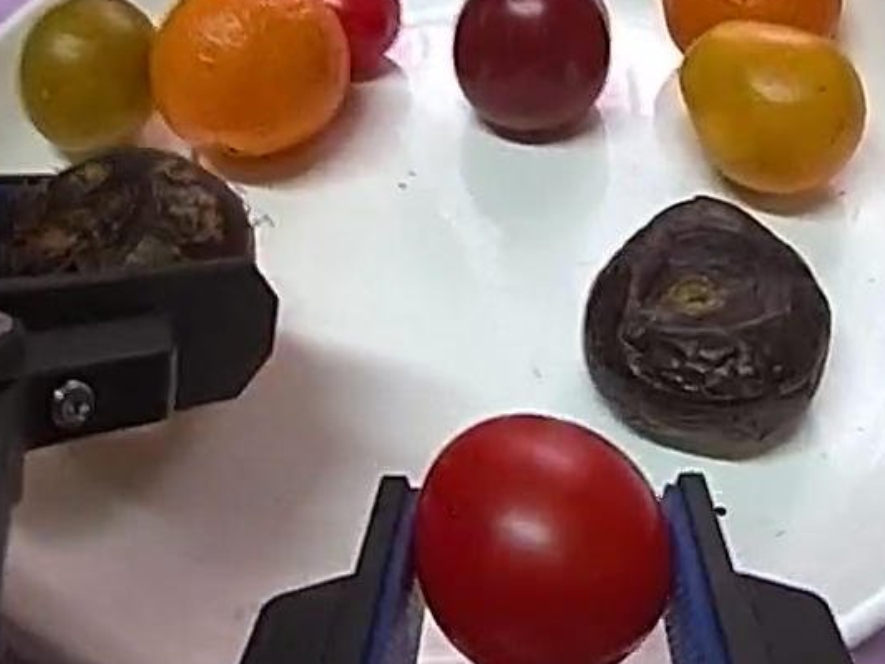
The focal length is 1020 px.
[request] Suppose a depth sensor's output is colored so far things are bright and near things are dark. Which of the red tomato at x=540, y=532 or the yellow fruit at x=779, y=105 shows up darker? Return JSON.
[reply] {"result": "the red tomato"}
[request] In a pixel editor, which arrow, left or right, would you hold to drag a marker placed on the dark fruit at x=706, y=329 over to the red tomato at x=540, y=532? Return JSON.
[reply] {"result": "left"}
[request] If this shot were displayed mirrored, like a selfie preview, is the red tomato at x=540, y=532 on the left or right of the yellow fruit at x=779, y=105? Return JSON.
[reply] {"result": "right"}
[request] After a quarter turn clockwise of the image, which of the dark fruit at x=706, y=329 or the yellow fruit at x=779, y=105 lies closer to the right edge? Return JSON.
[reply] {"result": "the yellow fruit"}
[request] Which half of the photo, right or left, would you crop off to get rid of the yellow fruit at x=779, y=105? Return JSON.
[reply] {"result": "right"}
